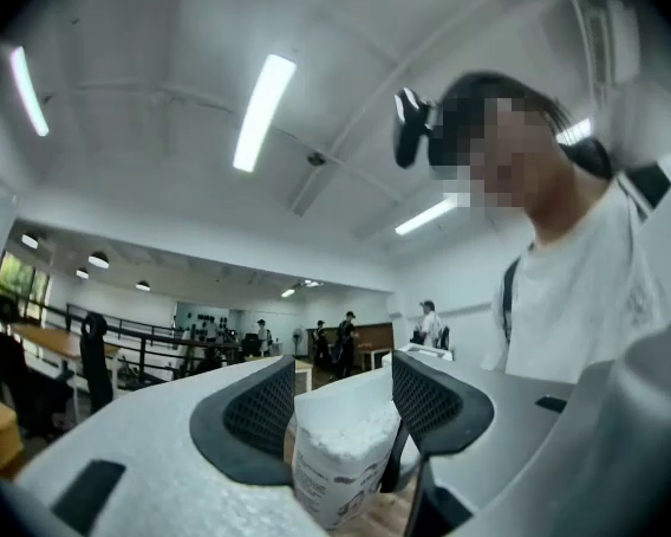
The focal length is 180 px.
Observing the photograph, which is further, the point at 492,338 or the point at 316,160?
the point at 492,338

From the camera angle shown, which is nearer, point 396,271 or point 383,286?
point 383,286

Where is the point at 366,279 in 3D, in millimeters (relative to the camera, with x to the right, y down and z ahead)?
(695, 251, 3920)

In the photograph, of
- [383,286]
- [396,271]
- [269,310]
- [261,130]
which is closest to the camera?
[261,130]

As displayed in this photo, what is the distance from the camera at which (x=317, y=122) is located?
1.902 metres

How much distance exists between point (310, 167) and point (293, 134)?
0.585m

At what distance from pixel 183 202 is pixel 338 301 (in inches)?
179.16

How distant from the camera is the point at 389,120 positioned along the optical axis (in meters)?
1.756

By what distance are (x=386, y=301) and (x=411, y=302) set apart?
0.644 meters

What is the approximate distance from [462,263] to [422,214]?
156.8cm

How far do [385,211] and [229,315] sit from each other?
5.064 metres

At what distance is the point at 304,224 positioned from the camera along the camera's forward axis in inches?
132.05

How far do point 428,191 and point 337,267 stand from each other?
2.222 metres

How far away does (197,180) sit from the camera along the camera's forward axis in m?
2.315

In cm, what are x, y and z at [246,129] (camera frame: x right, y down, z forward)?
(-78.5, -121.4, 123.8)

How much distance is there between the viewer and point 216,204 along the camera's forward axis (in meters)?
2.447

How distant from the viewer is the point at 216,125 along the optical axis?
1793 mm

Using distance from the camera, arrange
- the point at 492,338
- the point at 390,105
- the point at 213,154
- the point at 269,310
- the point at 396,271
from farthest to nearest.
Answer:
1. the point at 269,310
2. the point at 396,271
3. the point at 492,338
4. the point at 213,154
5. the point at 390,105

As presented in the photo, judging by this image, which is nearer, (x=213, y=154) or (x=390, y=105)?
(x=390, y=105)

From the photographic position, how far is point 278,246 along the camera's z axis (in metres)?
2.920

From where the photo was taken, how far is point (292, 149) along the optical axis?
2258 mm

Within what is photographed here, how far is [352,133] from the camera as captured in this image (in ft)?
6.438

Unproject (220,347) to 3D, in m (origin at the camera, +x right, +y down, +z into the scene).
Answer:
(-1.331, 0.911, 1.775)
